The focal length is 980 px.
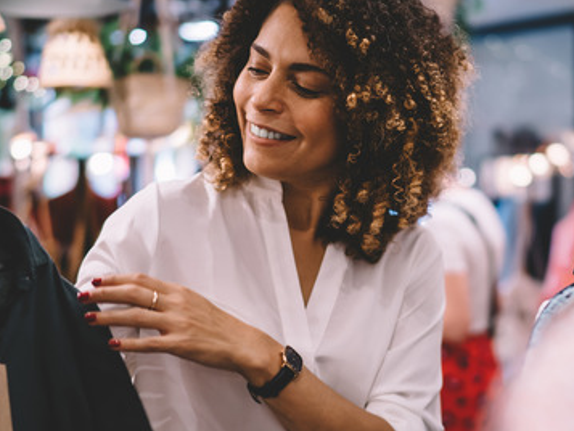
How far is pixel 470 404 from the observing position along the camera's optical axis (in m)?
3.48

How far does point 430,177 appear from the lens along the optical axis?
182 cm

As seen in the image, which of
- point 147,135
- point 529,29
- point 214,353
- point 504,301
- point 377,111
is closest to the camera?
point 214,353

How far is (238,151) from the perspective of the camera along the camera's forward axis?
1775 millimetres

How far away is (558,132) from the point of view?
7651mm

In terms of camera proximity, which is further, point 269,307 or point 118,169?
point 118,169

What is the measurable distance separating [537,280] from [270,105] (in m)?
5.14

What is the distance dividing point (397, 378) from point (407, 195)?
0.33 metres

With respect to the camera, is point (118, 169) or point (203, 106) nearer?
point (203, 106)

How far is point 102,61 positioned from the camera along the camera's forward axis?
422 centimetres

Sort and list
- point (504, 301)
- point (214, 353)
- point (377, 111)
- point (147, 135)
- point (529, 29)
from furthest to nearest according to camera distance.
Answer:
point (529, 29) > point (504, 301) > point (147, 135) > point (377, 111) > point (214, 353)

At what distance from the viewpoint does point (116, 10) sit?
388cm

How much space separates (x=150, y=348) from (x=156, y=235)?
0.31m

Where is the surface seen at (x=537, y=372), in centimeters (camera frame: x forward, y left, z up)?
(72, -19, -12)

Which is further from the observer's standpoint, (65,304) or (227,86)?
(227,86)

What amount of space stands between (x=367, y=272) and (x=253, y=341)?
0.33m

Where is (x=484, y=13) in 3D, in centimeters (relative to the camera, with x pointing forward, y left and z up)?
(859, -174, 178)

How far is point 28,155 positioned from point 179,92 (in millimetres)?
1316

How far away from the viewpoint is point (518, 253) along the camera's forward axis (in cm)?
642

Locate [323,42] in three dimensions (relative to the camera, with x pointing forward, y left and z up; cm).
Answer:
(167, -6, 29)

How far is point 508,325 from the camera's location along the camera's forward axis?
237 inches

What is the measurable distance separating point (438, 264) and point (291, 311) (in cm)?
29

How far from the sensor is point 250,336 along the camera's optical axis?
144 cm
